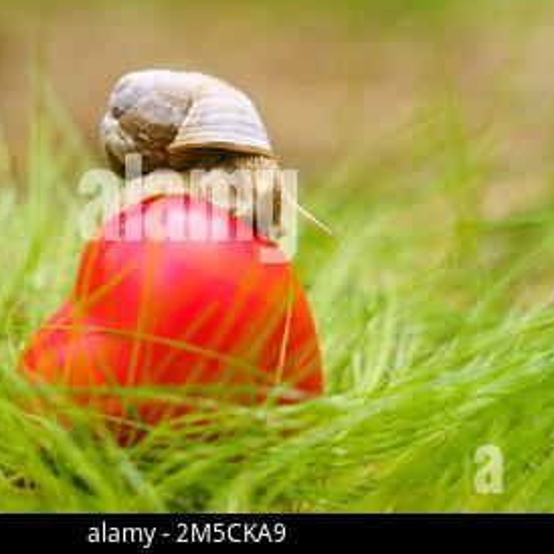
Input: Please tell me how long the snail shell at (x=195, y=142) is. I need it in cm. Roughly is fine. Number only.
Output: 4
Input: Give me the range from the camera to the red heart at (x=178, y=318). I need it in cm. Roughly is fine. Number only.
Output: 40
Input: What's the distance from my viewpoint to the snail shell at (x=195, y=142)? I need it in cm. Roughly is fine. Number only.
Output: 41
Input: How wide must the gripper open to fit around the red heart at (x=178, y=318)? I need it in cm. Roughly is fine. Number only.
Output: 6
